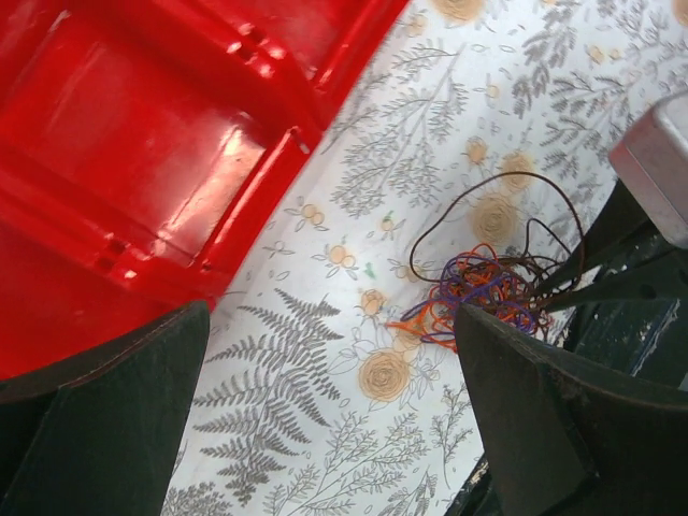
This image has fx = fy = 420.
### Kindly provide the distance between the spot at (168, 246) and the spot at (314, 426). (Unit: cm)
About 16.4 centimeters.

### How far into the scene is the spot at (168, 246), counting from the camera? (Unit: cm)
Its depth is about 27.1 centimeters.

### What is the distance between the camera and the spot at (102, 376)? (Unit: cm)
Looks like 8.2 centimeters.

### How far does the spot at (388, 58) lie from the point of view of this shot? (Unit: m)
Close to 0.299 meters.

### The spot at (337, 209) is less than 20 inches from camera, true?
yes

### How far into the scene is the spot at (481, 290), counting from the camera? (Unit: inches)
The depth is 11.6 inches.

